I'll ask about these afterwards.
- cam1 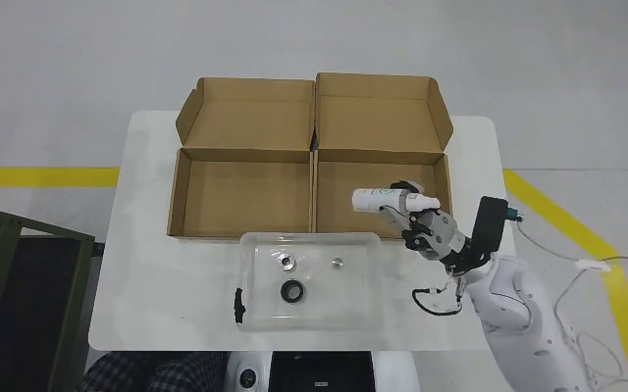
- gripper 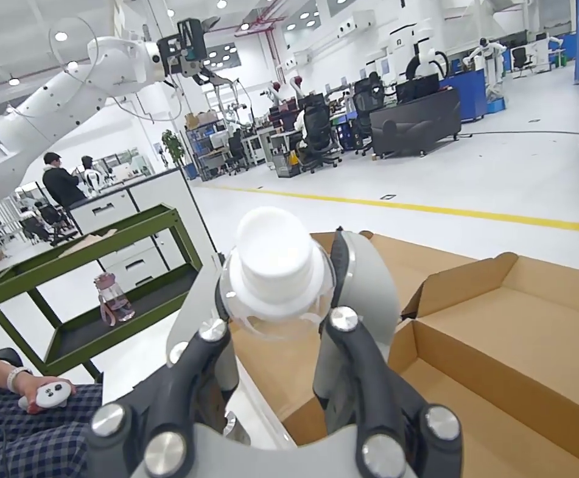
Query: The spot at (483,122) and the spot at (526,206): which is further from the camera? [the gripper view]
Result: Looks like the spot at (483,122).
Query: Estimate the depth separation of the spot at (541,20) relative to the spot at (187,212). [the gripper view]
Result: by 3.1 metres
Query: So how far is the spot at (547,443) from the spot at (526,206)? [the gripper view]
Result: About 2.1 metres apart.
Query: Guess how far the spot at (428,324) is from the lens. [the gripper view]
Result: Depth: 0.4 metres.
